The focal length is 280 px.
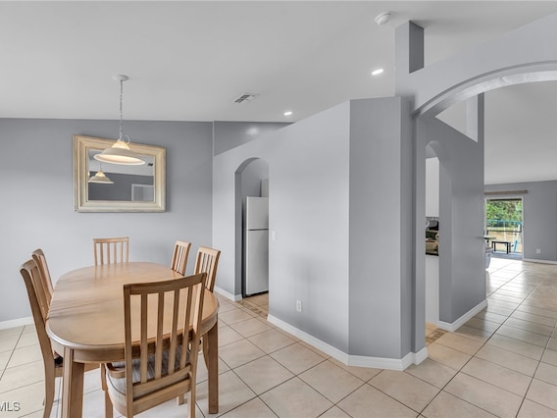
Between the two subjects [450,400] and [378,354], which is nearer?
[450,400]

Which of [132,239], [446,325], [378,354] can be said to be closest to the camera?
[378,354]

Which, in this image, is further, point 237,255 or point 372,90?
point 237,255

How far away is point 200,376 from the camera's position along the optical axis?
7.36ft

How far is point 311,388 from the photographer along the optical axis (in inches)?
83.7

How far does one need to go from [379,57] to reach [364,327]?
8.17 ft

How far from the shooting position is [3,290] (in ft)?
10.4

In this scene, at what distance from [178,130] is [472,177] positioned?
4114 millimetres

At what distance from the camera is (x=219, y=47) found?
231 cm

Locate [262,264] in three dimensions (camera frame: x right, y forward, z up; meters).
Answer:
(-0.26, 4.33, -0.87)

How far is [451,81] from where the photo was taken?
6.90 feet

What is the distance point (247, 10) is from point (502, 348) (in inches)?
147

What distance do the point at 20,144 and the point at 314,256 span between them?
3762mm

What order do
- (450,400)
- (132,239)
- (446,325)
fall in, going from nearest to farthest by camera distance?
(450,400), (446,325), (132,239)

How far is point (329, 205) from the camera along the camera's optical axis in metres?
2.61

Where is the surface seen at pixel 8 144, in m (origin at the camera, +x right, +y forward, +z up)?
(-3.26, 3.19, 0.77)

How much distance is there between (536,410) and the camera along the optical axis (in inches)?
76.6

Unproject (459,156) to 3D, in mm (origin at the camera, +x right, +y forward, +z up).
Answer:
(2103, 3340, 612)

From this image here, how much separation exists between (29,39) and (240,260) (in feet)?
10.5

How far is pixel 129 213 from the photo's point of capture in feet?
12.8

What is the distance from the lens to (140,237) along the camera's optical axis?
394 cm

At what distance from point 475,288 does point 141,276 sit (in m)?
4.00

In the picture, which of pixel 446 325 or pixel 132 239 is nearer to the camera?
pixel 446 325
